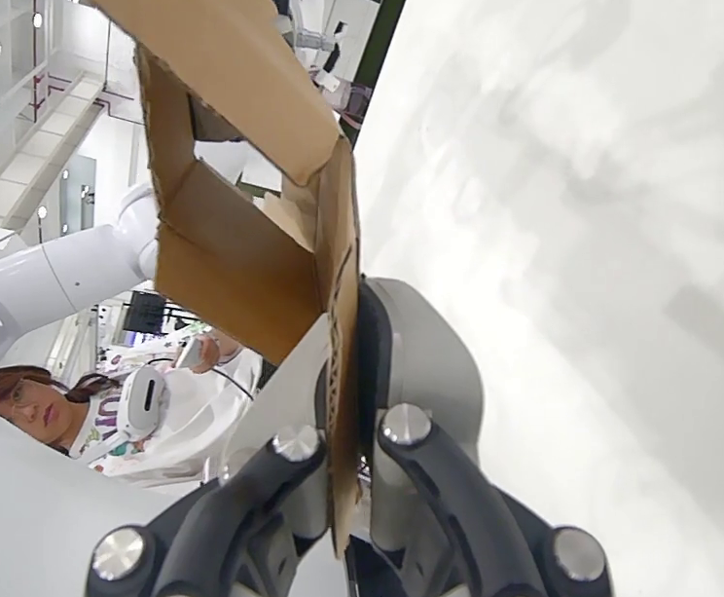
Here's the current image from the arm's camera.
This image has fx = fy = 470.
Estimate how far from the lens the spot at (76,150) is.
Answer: 6.213 m.
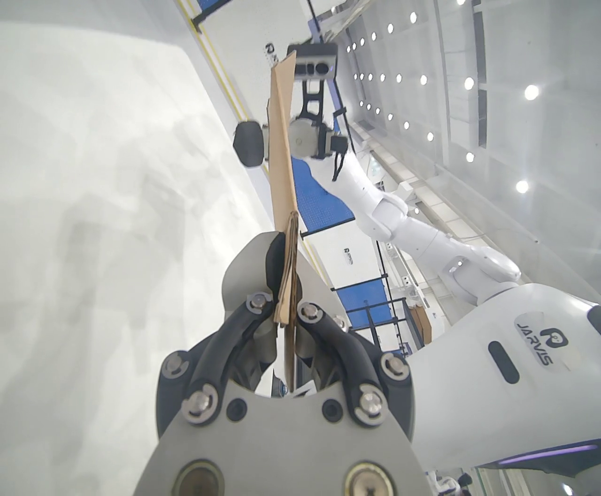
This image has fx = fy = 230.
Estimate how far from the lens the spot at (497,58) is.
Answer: 3.041 m.
